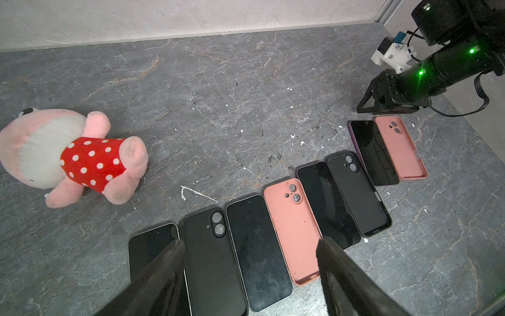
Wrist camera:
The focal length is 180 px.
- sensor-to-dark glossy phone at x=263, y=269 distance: 27.4 cm
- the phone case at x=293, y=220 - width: 7.3 cm
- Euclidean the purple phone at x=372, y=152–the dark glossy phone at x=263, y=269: 32.6 cm
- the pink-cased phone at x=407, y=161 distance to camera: 39.8 cm
